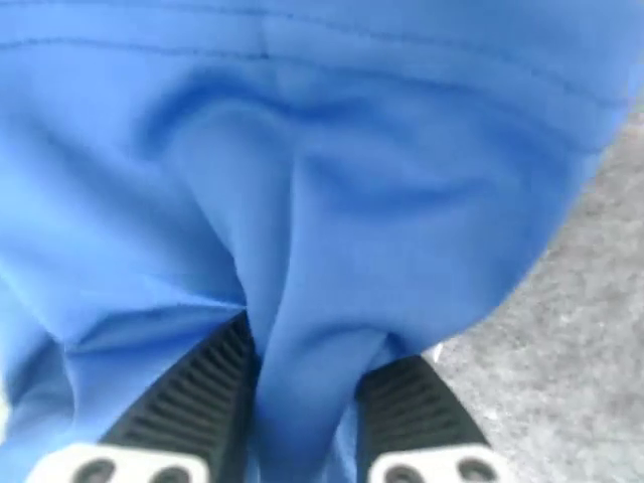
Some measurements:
> Please tell me the depth of pixel x=556, y=348 as seen from the camera.
12.7 centimeters or so.
> depth from camera for pixel x=190, y=368
The camera is 9.8 centimeters from pixel x=190, y=368.
> nearer the camera? pixel x=540, y=414 or pixel x=246, y=389
Closer: pixel x=246, y=389
> Okay, how far behind pixel x=441, y=407 does pixel x=612, y=421 sit?
I'd say 3.9 centimeters.
> Checking: how far is pixel x=454, y=446 from my camera right now?
Around 7.9 centimeters.
> dist pixel x=556, y=348 to pixel x=540, y=414?
Roughly 2.2 centimeters.
